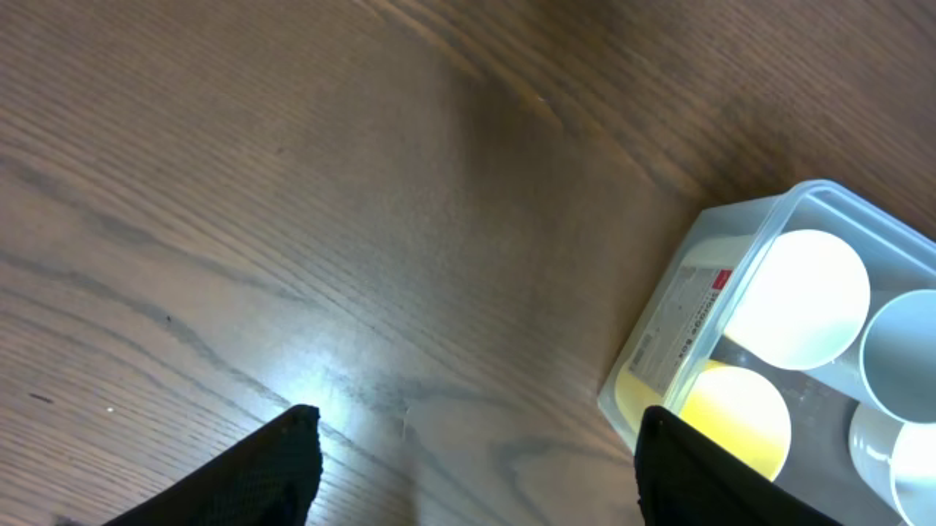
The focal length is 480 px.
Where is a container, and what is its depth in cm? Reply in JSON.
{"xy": [677, 338], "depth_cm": 26.7}
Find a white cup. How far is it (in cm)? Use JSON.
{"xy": [892, 446], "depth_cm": 30.6}
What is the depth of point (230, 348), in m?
0.304
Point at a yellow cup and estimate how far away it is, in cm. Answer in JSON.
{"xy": [736, 409], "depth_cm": 25.5}
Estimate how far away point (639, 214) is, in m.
0.328
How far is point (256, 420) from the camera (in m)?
0.309
